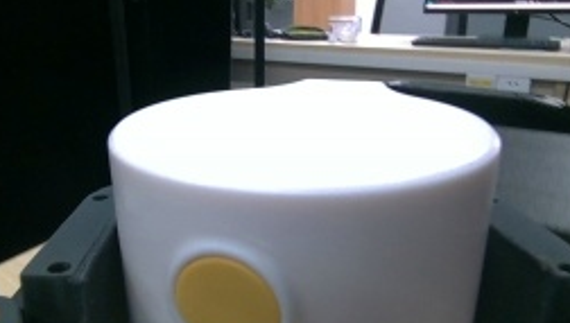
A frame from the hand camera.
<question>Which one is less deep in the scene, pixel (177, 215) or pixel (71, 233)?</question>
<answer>pixel (177, 215)</answer>
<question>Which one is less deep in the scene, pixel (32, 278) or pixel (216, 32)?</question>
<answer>pixel (32, 278)</answer>
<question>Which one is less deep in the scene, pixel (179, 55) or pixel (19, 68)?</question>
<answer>pixel (19, 68)</answer>
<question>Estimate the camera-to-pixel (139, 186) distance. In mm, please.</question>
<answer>roughly 63 mm</answer>
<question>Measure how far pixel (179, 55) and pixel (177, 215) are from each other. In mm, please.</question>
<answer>roughly 1594 mm</answer>
